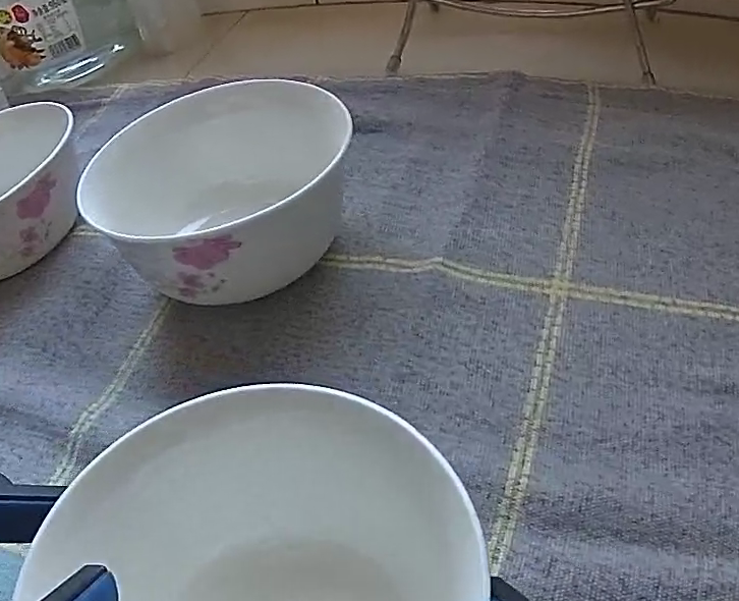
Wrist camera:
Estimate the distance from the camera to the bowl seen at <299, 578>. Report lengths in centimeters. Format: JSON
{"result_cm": 15.8}
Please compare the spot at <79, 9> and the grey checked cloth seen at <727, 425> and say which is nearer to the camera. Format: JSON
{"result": "grey checked cloth seen at <727, 425>"}
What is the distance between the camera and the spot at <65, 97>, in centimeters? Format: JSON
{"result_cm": 48.6}
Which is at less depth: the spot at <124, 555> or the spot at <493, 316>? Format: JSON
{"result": "spot at <124, 555>"}
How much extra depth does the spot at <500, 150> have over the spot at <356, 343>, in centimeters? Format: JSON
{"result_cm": 7.3}
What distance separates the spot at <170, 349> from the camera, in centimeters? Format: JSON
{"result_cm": 28.7}
